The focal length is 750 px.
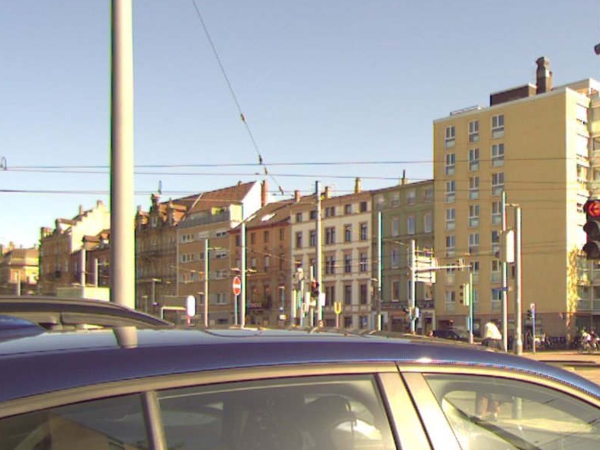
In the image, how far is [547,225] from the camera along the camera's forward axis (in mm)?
66793

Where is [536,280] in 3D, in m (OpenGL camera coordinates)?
(21.89, -4.77, -67.01)

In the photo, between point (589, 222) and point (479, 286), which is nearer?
point (589, 222)

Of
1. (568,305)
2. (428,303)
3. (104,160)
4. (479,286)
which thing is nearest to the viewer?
(104,160)

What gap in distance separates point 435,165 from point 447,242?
783 centimetres

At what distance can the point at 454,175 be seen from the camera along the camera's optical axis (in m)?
75.7

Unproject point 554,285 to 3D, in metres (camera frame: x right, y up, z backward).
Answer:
(23.16, -5.13, -65.52)

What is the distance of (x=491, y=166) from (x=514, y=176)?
298 centimetres

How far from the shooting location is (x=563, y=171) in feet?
218

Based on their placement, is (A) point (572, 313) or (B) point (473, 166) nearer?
(A) point (572, 313)

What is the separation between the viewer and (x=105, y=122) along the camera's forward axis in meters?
9.15

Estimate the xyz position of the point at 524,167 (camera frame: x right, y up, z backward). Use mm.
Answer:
(21169, 5287, -69244)

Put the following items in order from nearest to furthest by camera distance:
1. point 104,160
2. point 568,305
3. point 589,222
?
point 104,160 < point 589,222 < point 568,305

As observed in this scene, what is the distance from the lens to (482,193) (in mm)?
72852

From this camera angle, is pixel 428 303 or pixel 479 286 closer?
pixel 479 286

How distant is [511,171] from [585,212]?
206 feet

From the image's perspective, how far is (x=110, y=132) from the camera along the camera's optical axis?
9037mm

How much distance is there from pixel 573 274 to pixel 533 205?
720 cm

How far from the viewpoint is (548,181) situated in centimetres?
6720

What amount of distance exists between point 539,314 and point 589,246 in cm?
6000

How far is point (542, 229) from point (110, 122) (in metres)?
62.9

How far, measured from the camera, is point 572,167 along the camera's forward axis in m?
67.5

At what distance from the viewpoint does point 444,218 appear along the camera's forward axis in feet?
252
